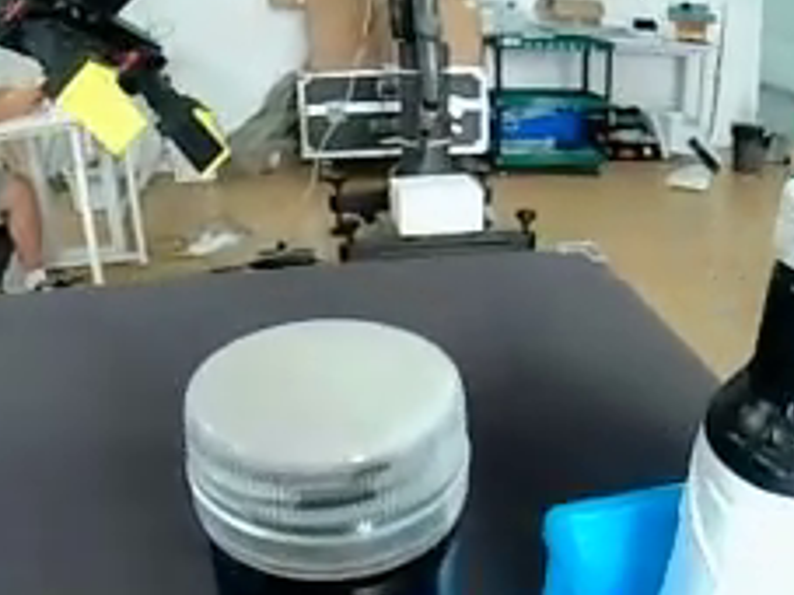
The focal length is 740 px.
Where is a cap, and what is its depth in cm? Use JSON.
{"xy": [323, 428], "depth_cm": 9.3}
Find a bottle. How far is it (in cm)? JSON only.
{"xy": [792, 446], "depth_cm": 18.0}
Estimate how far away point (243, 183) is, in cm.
372.2
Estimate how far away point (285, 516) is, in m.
0.09
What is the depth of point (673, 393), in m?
0.46
